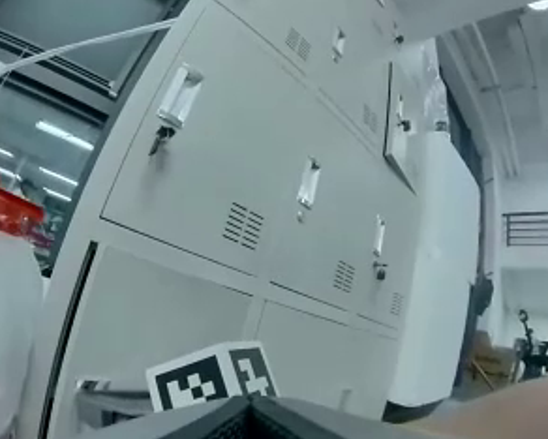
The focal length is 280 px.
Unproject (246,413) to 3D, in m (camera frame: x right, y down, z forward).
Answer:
(-0.009, 0.069, 0.086)

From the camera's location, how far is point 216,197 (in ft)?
1.407

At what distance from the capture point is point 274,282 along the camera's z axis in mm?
488

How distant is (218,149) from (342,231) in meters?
0.337

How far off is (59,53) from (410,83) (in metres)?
1.200

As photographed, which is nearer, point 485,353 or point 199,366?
point 199,366

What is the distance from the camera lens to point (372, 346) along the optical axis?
69.3cm

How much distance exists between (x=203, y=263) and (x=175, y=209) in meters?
0.089

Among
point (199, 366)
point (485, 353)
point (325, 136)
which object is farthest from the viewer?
point (485, 353)

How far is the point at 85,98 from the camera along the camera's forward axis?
2.995 ft

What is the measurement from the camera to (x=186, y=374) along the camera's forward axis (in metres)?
0.172

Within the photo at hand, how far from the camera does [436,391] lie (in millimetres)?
876

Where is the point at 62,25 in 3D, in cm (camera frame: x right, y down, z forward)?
(-84.4, -84.7, 89.4)

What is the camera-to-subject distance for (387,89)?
0.886 metres

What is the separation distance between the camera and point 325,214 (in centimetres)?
59.9

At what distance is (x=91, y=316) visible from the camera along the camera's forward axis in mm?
289

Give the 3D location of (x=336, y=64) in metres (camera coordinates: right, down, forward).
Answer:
(0.165, -0.402, 0.700)

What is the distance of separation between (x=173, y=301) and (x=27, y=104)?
3.488ft

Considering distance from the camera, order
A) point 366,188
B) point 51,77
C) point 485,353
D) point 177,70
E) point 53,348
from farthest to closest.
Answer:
point 485,353 > point 51,77 > point 366,188 > point 177,70 > point 53,348

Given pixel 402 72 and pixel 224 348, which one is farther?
pixel 402 72

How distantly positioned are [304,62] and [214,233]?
17.83 inches

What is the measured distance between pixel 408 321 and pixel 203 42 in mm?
923

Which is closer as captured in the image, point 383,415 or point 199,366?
point 199,366
